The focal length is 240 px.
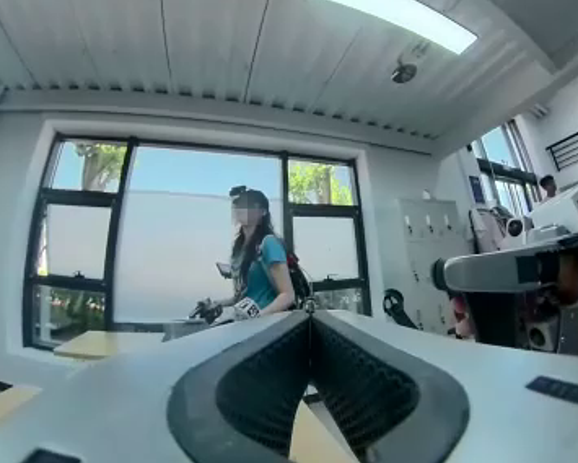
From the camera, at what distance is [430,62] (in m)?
1.715

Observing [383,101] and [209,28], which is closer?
[209,28]

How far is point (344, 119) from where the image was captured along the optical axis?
2694mm

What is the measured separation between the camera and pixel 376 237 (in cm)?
262.5

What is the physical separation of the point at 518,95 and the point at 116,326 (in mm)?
4655

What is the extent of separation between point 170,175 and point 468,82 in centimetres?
335.3

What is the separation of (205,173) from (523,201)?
6.766 meters

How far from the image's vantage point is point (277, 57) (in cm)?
175.2

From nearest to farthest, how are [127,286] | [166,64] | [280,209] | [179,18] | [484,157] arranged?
[179,18], [166,64], [127,286], [280,209], [484,157]

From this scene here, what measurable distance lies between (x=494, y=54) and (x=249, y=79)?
2370mm

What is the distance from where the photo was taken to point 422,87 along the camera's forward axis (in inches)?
80.84

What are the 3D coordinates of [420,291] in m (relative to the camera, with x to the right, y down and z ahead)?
(1.224, 0.590, 2.145)

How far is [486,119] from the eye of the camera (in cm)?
222.0

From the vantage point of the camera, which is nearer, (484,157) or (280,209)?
(280,209)

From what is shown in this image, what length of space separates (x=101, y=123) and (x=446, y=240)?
3778 millimetres

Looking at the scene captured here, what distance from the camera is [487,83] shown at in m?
1.873

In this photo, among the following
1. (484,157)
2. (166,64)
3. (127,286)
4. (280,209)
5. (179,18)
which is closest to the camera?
(179,18)

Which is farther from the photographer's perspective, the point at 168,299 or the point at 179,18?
the point at 168,299

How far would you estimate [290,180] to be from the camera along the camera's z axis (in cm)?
281.1

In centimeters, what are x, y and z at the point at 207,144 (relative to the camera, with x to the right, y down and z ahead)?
(-92.9, -95.9, 258.4)

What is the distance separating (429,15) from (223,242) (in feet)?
8.352

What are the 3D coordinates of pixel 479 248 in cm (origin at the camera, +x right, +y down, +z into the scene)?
(253.5, 31.1, 280.4)

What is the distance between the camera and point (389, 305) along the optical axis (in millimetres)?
1843
